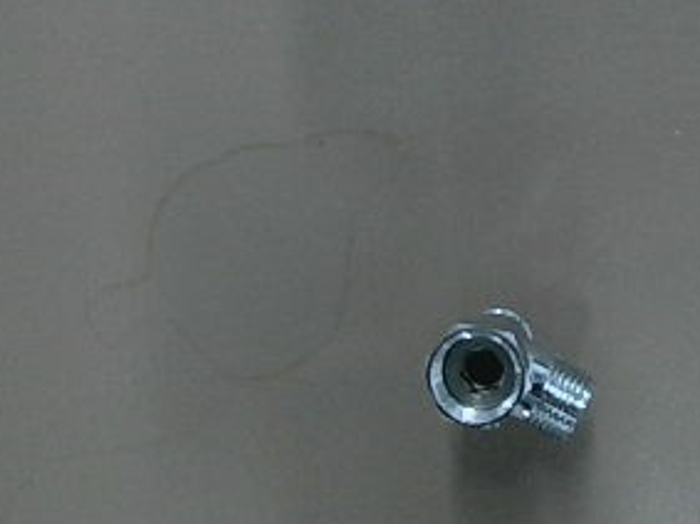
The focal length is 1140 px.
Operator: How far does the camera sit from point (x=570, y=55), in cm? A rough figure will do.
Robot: about 33 centimetres
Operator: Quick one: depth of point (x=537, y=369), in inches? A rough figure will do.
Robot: about 12 inches
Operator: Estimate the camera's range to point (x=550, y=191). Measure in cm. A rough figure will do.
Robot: about 33 centimetres
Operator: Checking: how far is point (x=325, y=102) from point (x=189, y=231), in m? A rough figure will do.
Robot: about 0.06 metres
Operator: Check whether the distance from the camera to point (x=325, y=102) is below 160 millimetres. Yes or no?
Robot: no
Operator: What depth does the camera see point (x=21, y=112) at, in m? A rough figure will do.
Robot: about 0.36 metres
